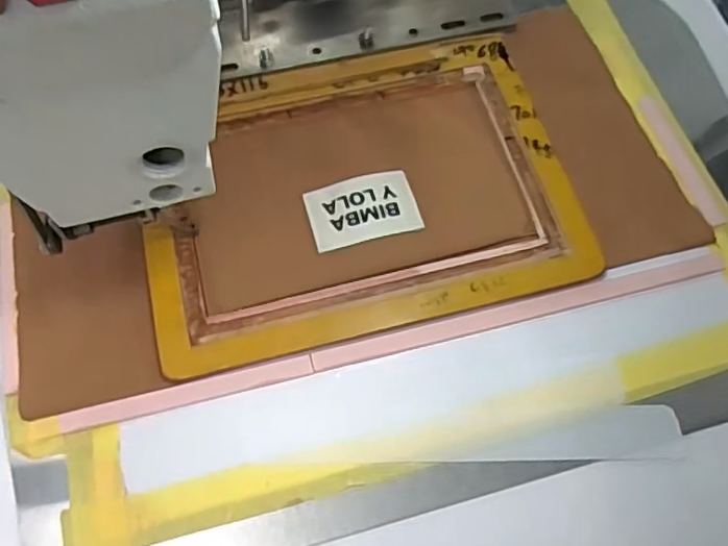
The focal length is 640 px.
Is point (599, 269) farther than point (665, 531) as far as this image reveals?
Yes

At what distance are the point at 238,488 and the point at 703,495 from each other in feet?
0.690

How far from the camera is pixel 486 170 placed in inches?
14.19

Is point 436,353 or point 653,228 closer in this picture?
point 436,353

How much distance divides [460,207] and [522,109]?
0.255 ft

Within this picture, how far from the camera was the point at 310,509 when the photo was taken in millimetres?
287

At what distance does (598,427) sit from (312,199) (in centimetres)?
18.6

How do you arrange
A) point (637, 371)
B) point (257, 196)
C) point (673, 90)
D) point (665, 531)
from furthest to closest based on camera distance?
point (673, 90), point (257, 196), point (637, 371), point (665, 531)

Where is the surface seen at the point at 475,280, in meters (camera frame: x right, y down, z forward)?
(0.057, 0.004, 0.329)

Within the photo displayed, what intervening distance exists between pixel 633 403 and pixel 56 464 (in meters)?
0.273

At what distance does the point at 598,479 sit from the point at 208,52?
9.70 inches

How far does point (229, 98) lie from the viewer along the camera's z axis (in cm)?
36.9

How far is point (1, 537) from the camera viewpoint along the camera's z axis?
282mm

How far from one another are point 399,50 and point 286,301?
0.563ft

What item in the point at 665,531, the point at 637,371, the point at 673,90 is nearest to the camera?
the point at 665,531

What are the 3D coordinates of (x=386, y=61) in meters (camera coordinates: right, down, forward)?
(0.013, -0.127, 0.385)

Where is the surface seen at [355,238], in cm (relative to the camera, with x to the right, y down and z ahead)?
(-0.5, -1.9, 34.1)

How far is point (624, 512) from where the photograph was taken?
0.289 m

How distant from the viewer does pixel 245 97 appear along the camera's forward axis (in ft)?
1.216

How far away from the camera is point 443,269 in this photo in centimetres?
33.4

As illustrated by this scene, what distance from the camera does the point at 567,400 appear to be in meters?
0.310

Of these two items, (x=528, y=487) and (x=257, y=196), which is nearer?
(x=528, y=487)

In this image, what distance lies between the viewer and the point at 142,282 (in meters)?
0.327
